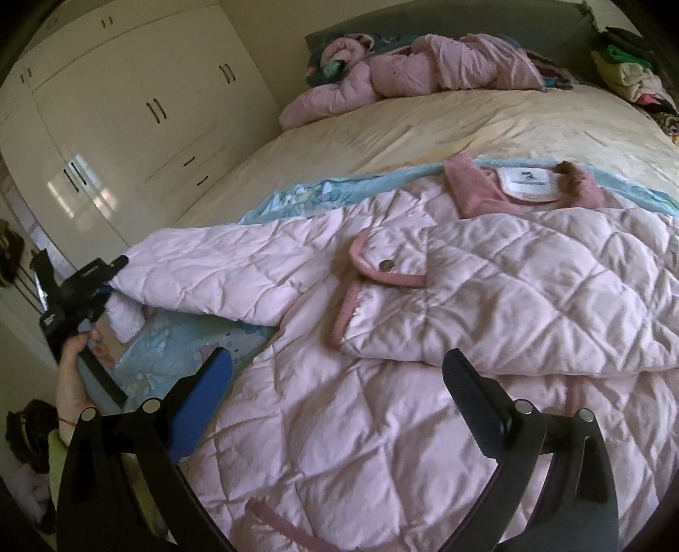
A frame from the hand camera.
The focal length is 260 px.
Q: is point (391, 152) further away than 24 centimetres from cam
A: yes
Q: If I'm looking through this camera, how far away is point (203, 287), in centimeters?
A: Its depth is about 27 centimetres.
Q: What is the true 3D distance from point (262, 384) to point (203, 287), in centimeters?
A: I'd say 13 centimetres.
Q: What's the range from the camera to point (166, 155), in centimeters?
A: Point (166, 155) sits about 148 centimetres away.
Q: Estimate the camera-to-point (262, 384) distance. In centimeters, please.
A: Depth: 22 centimetres.
